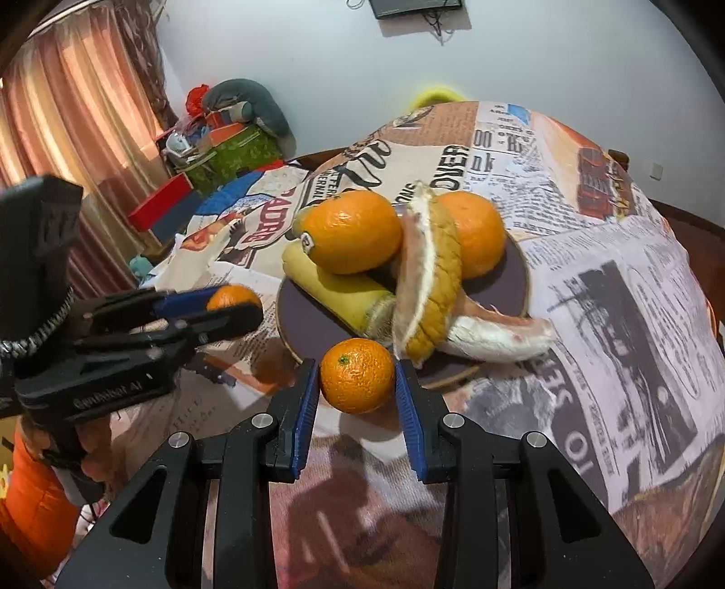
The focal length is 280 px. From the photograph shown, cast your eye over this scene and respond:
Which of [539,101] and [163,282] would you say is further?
[539,101]

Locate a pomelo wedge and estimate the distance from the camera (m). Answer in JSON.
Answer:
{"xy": [431, 281], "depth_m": 0.129}

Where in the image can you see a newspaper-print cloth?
[612,295]

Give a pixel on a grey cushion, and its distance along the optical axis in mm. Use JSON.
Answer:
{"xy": [266, 103], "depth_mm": 1238}

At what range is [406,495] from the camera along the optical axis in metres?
0.11

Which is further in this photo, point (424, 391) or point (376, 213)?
point (376, 213)

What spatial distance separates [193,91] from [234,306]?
211.5 cm

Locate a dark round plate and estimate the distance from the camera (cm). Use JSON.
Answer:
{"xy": [313, 326], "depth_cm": 20.1}

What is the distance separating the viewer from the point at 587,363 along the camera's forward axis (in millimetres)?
125

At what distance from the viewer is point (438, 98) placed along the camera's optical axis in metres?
1.02

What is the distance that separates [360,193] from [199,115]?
189.8cm

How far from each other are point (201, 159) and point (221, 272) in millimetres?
1445

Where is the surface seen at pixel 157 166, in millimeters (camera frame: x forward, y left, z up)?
(1321, 1265, 859)

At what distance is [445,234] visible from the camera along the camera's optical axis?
138mm

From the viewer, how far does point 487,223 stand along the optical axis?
16.7 cm

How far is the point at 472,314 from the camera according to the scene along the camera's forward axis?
14.3 cm

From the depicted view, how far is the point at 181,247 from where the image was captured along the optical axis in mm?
407

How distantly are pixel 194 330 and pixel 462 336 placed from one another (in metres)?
0.13

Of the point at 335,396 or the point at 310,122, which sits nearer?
the point at 335,396

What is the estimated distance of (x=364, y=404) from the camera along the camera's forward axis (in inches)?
4.29

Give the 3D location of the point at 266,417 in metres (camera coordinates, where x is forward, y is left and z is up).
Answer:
(0.078, 0.027, -0.036)
